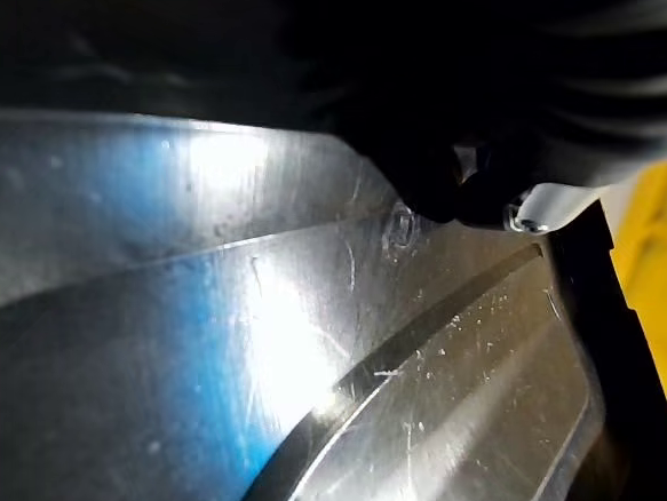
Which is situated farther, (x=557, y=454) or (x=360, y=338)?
(x=557, y=454)

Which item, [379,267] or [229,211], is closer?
[229,211]

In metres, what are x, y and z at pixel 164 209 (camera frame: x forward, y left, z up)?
(0.069, 0.033, 0.008)

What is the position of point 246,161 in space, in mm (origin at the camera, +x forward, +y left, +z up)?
(85, 21, 21)

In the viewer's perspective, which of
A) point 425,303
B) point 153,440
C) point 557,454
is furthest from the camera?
point 557,454

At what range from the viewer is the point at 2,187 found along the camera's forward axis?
5.8 cm

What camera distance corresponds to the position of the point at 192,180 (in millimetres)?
75

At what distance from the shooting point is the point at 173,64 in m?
0.074

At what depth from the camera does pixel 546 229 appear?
8.6 centimetres

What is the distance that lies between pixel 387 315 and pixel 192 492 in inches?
2.49

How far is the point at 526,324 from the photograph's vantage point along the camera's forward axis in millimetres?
154

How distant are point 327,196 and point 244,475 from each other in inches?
2.74

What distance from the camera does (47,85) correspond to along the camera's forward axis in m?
0.067

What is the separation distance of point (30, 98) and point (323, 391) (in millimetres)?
85

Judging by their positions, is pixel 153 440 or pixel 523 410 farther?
pixel 523 410

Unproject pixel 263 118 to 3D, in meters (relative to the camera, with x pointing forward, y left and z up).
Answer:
(0.093, 0.018, 0.034)

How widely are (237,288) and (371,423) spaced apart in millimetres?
54

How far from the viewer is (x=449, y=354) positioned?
4.65 inches

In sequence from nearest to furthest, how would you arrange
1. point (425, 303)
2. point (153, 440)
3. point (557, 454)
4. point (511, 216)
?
point (153, 440), point (511, 216), point (425, 303), point (557, 454)

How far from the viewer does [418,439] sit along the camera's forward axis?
0.338 feet

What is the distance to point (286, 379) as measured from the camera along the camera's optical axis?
0.264 ft

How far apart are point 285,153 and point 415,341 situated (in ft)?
0.229

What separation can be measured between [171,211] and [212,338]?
2.7cm
